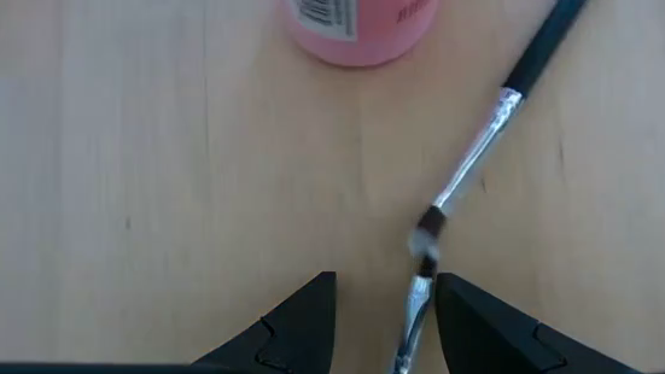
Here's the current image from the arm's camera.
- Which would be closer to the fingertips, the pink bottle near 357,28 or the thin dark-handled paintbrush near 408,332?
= thin dark-handled paintbrush
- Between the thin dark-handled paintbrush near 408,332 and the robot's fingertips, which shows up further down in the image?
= the thin dark-handled paintbrush near 408,332
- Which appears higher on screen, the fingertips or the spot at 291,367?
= the fingertips
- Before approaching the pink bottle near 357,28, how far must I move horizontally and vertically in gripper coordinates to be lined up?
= left: 0.8 cm; up: 6.7 cm
